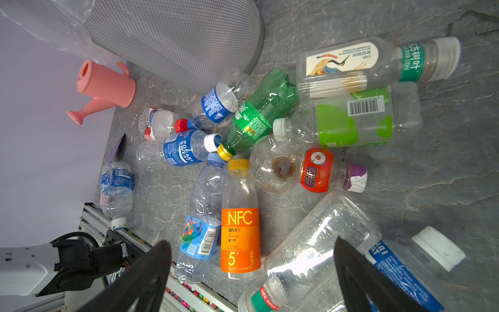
Of the green bottle @ [271, 101] and the colourful label @ [413, 51], which one is farther from the gripper's fingertips?

The colourful label

Would a person carrying the orange nfc bottle @ [240, 259] over to the colourful label @ [413, 51] have to move it toward the right or the left side of the photo?

Right

Say the robot moves its gripper 0.15m forward in the direction it's pointing. Would the fingertips end up short of where they'd be level with the orange nfc bottle @ [240, 259]? Answer yes or no.

No

